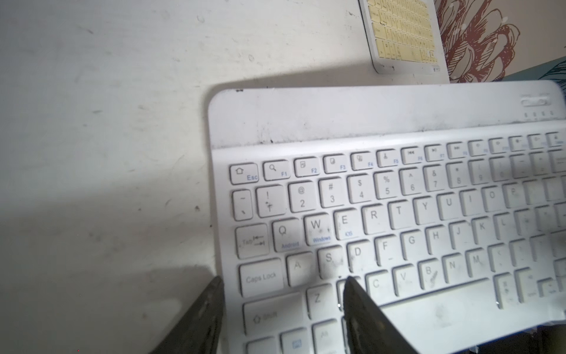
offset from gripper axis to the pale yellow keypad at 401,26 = Right: 16.3 centimetres, up: 13.4 centimetres
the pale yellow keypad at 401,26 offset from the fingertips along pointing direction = 26.1 centimetres
